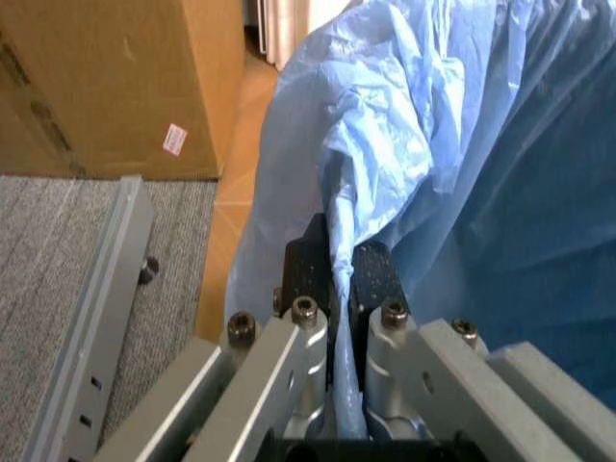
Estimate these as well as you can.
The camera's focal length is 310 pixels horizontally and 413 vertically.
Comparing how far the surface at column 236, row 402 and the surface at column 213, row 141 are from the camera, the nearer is the surface at column 236, row 402.
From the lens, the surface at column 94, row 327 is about 358 millimetres away.
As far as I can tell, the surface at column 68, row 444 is 311 millimetres from the camera.
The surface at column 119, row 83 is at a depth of 466 millimetres.
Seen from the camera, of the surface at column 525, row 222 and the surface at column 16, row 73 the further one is the surface at column 16, row 73.
